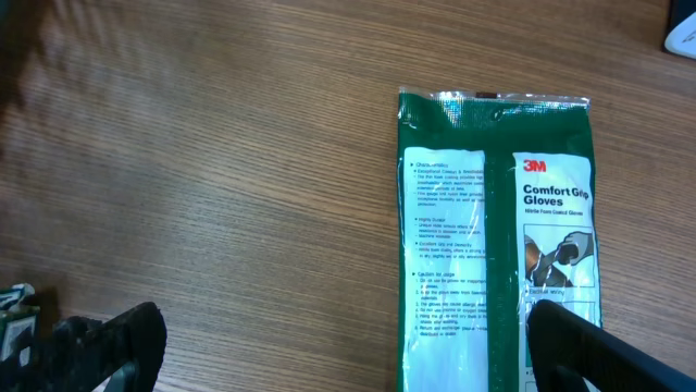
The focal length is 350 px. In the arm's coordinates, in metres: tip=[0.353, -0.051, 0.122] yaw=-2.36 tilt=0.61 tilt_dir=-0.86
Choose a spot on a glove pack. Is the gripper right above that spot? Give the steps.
Glove pack: at (495, 250)
Where the gripper would land: (337, 279)
Gap right in the image: about 0.100 m
Gap up in the image: about 0.019 m
Image right, in the arm's axes = (cos(yaw), sin(yaw)) = (cos(-2.36), sin(-2.36)) = (-0.710, -0.704)
Image up, in the arm's axes = (-sin(yaw), cos(yaw)) = (0.704, -0.710)
Move = gap right * image right + gap up * image up = 0.100 * (-0.710, -0.704) + 0.019 * (0.704, -0.710) = (-0.058, -0.084) m
New position = tip + move = (0.353, -0.051) + (-0.058, -0.084) = (0.295, -0.135) m
Distance to move = sqrt((-0.058)^2 + (-0.084)^2) = 0.102 m
Lined up (within 0.02 m)? 0.102 >= 0.02, so no
